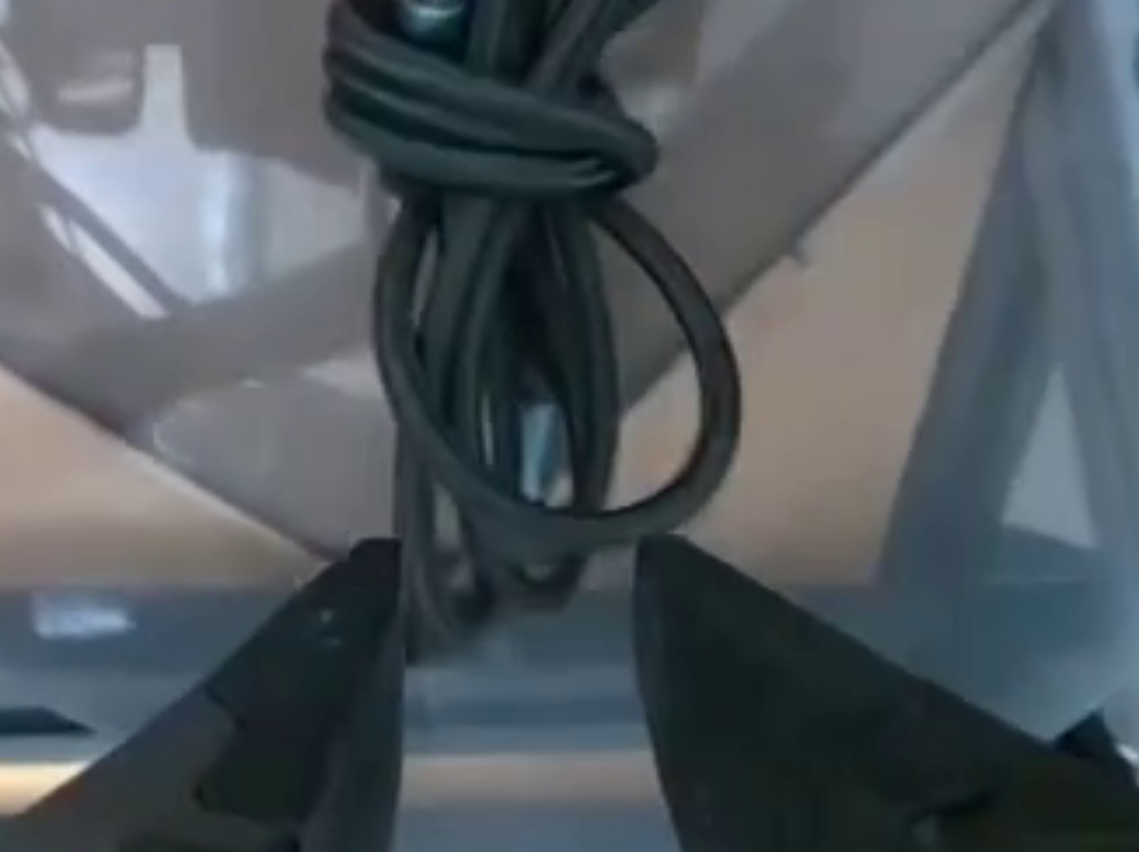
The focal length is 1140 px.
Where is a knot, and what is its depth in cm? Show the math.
Position in the image: (462, 134)
Opposite edges: (325, 66), (627, 187)
Size in the image = sqrt((627 - 325)**2 + (187 - 66)**2) = 325 px
True size ~ 3.7 cm
Distance = focal length * true size / size in the image = 1140 * 3.7 / 325 = 13.0 cm
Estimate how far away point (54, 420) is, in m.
0.19
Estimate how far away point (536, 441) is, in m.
0.15
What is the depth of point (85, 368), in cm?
18.3
